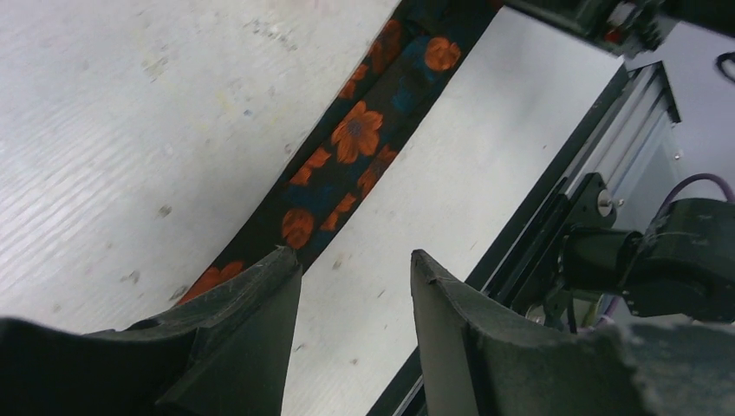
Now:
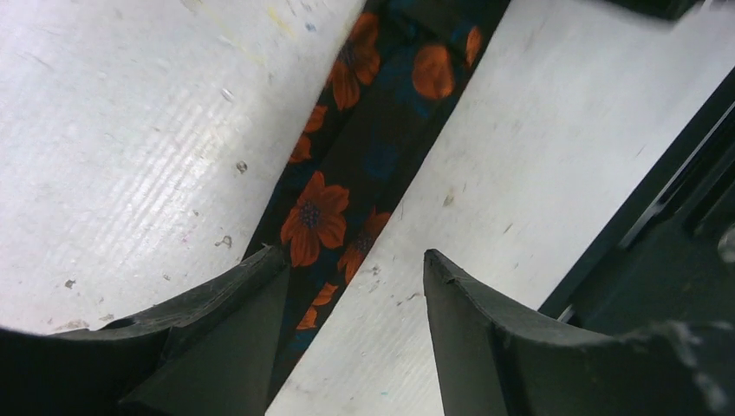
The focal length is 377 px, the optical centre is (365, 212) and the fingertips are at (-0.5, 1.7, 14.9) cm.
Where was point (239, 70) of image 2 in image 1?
[182, 132]
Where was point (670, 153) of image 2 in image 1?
[492, 250]
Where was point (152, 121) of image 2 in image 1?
[88, 157]
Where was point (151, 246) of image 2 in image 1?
[49, 273]
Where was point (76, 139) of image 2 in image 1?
[2, 158]
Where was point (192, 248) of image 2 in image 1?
[95, 280]
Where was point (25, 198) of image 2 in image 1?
out of view
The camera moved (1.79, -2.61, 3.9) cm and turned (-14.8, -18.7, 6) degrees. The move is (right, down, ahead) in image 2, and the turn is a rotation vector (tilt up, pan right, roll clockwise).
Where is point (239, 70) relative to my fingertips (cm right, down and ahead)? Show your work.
Match in image 1: (182, 132)
Lens distortion: small
Without the rotation = (182, 132) rotated by (14.8, 18.7, -6) degrees = (297, 49)
Parallax in x = 297 - 239 = 58 px
Pixels from centre = 297 - 365 = -68 px
Depth = (focal length × move right - pixels from centre × move ahead) / parallax = (377 × 1.79 - (-68) × 3.9) / 58 = (674.83 - (-265.2)) / 58 = 940.03 / 58 = 16.2 cm
Right of the camera = (x - centre x) × depth / focal length = (239 - 365) × 16.2 / 377 = -5.4 cm
Down from the camera = (y - centre y) × depth / focal length = (70 - 212) × 16.2 / 377 = -6.1 cm
From the fingertips = (right, down, depth) - fingertips = (-5.4, -6.1, 16.2) - (-0.5, 1.7, 14.9) = (-4.9, -7.8, 1.3) cm
Between the fingers? no
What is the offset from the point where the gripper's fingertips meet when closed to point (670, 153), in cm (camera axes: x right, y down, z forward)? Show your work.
Match in image 1: (492, 250)
Lens distortion: small
Without the rotation = (492, 250) rotated by (14.8, 18.7, -6) degrees = (654, 125)
Parallax in y = 125 - 153 = -28 px
Pixels from centre = 125 - 212 = -87 px
Depth = (focal length × move down - pixels from centre × move ahead) / parallax = (377 × (-2.61) - (-87) × 3.9) / (-28) = (-983.97 - (-339.3)) / (-28) = -644.67 / (-28) = 23.0 cm
Right of the camera ≈ 18.9 cm
Down from the camera ≈ -3.7 cm
From the fingertips = (right, down, depth) - fingertips = (18.9, -3.7, 23.0) - (-0.5, 1.7, 14.9) = (19.4, -5.4, 8.1) cm
Between the fingers? no
